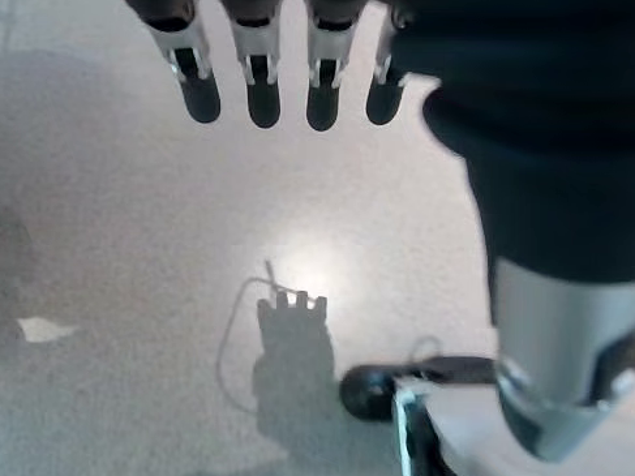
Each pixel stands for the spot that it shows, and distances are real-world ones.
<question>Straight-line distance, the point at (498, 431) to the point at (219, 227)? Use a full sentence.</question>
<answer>The Euclidean distance from the point at (498, 431) to the point at (219, 227) measures 358 mm.</answer>
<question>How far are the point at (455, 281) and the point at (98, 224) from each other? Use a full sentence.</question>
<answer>The point at (98, 224) lies at a distance from the point at (455, 281) of about 431 mm.</answer>
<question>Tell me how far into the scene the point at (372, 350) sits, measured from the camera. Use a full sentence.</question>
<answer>The camera sees the point at (372, 350) at a depth of 450 mm.</answer>
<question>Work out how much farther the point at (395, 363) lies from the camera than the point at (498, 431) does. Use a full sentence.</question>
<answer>Seen from the camera, the point at (395, 363) lies further off than the point at (498, 431) by about 202 mm.</answer>
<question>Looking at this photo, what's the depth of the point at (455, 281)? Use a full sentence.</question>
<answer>The depth of the point at (455, 281) is 479 mm.</answer>
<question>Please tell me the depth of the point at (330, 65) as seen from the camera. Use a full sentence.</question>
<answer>The point at (330, 65) sits 168 mm from the camera.</answer>
